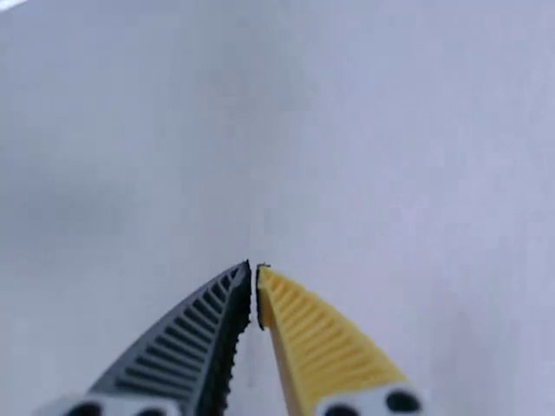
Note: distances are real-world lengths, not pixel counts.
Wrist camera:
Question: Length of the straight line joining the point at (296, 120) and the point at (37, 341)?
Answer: roughly 18.6 centimeters

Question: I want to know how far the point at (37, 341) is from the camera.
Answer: roughly 21.1 centimeters

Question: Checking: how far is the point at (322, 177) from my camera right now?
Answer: roughly 21.9 centimeters

